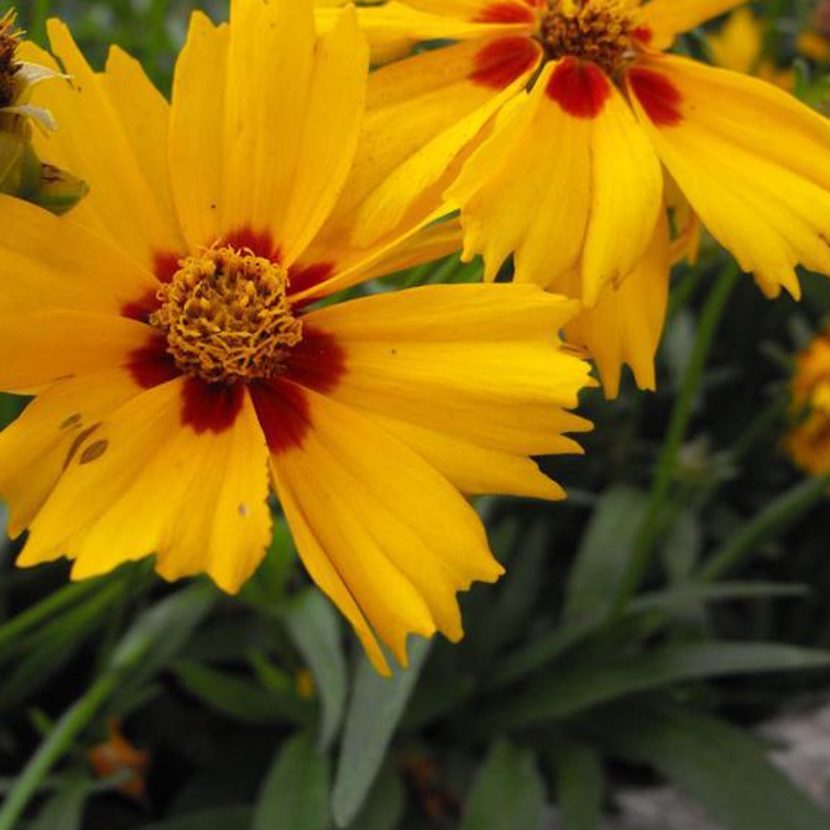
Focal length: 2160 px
Prompt: Does the tickseed flower seen at (239, 334) measure less than 0.07 metres from side to side?
Response: Yes.

Prompt: the thin flower stem seen at (677, 432), width
Response: ~0.002 metres.

Prompt: How wide do my fingers need to spread to hold the yellow disc floret seen at (227, 316)?
Response: ~0.012 metres.

Prompt: Which is closer to the camera if you compare the tickseed flower seen at (239, 334) and the thin flower stem seen at (677, 432)?
Response: The tickseed flower.

